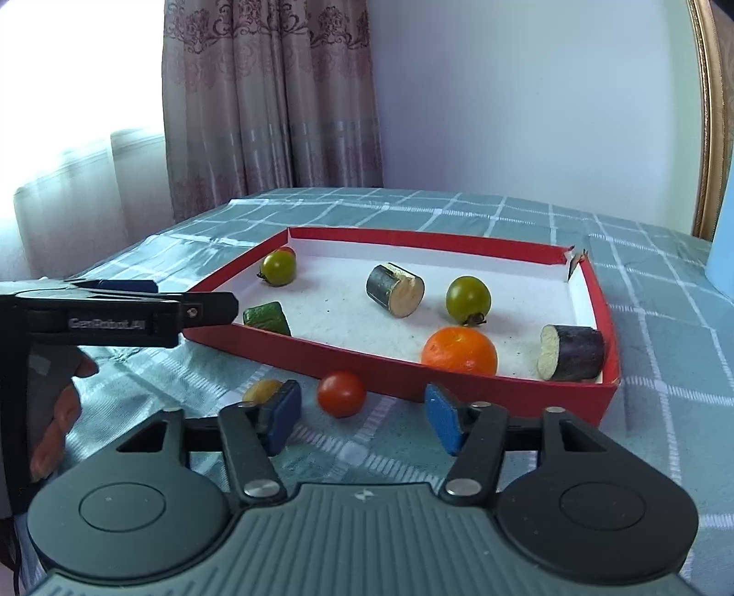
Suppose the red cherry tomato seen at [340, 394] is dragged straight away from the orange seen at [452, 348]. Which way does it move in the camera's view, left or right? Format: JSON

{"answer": "left"}

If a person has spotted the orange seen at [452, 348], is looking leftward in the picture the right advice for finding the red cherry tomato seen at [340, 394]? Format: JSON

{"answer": "yes"}

